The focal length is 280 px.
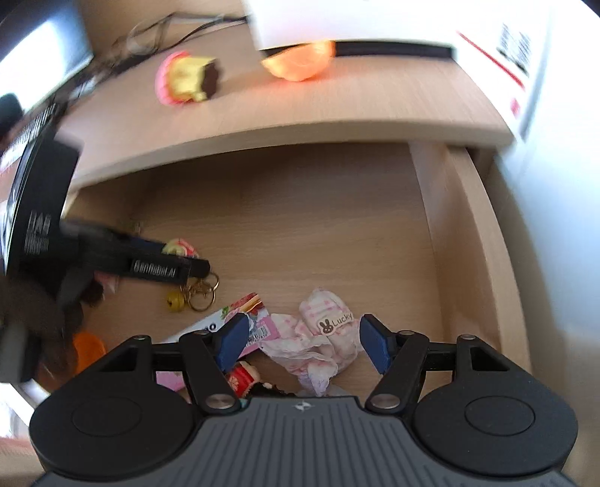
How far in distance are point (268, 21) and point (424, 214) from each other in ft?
0.786

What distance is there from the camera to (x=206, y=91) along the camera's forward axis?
0.199m

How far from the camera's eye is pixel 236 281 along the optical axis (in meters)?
0.254

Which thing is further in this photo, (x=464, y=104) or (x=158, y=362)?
(x=464, y=104)

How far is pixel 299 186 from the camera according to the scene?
301 millimetres

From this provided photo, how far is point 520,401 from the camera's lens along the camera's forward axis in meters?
0.045

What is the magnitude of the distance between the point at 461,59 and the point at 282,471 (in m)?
0.315

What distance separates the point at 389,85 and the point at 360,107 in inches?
1.89

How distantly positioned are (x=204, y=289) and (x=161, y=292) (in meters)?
0.055

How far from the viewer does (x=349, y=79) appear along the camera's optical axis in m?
0.192

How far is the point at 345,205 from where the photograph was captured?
27.7cm

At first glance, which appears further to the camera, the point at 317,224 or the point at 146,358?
the point at 317,224

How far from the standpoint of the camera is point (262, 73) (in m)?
0.230

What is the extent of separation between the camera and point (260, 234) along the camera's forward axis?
0.908 ft

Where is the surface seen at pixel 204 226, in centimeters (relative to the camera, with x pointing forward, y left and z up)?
(29.6, 11.0, 3.6)

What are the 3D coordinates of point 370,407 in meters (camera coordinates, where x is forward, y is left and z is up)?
(0.056, -0.016, -0.034)

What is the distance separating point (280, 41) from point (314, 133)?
0.411ft

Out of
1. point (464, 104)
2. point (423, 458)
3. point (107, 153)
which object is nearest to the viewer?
point (423, 458)

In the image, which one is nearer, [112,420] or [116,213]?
[112,420]

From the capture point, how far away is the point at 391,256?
0.240m

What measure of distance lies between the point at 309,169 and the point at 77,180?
0.873 ft

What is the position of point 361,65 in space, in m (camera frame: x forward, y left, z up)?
(0.207, -0.054, 0.177)

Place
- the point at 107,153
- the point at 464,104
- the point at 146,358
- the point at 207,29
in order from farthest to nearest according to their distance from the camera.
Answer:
the point at 207,29
the point at 107,153
the point at 464,104
the point at 146,358
